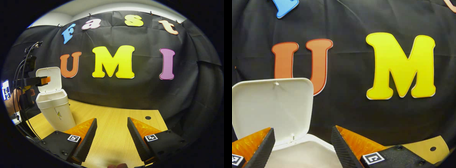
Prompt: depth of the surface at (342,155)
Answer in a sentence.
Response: It's 10.0cm away.

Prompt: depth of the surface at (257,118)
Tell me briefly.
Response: Around 18.8cm.

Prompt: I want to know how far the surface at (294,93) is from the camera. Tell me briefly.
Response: Approximately 24.9cm.

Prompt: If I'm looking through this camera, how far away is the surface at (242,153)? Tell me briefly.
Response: 5.8cm or so.

